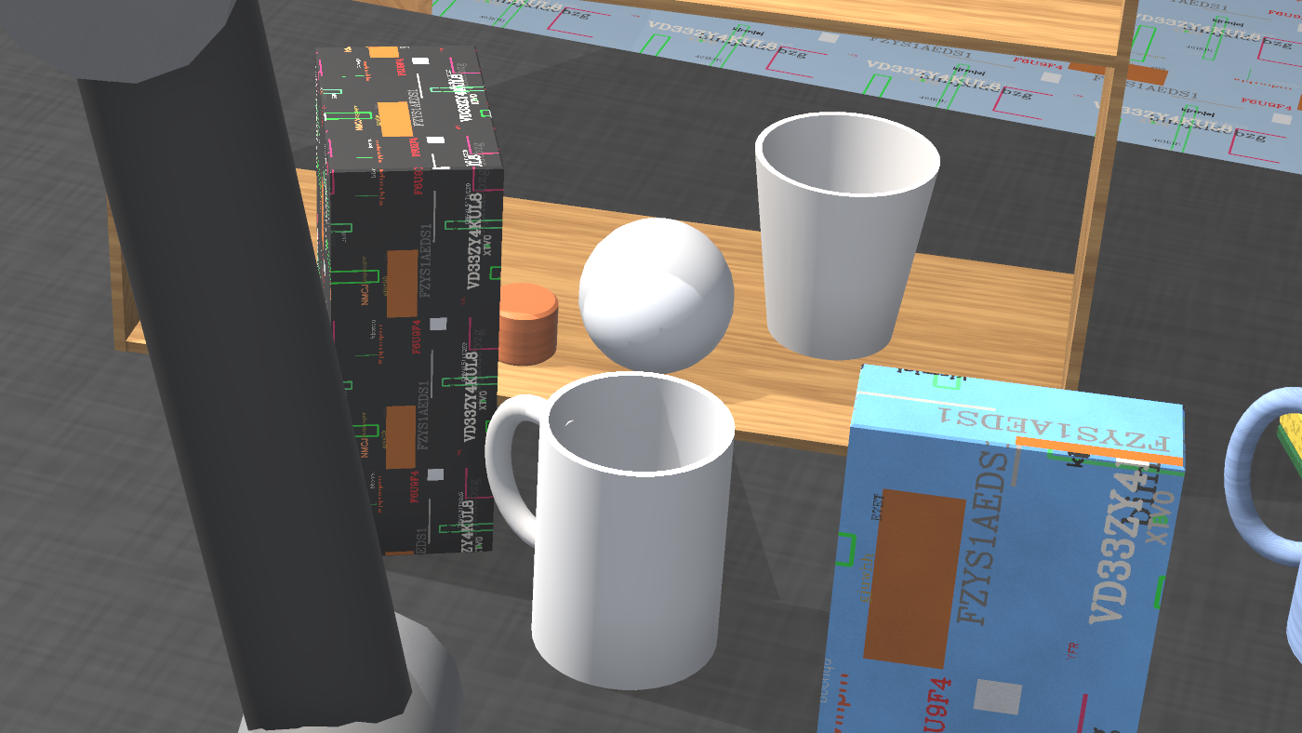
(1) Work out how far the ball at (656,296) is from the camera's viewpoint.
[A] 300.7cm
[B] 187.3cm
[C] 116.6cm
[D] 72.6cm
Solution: [C] 116.6cm
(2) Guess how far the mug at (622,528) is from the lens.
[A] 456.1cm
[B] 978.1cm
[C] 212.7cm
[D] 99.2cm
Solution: [D] 99.2cm
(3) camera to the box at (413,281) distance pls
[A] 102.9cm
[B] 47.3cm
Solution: [A] 102.9cm
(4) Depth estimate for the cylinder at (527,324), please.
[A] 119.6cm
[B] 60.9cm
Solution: [A] 119.6cm
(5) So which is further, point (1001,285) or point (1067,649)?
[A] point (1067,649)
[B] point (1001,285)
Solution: [B] point (1001,285)
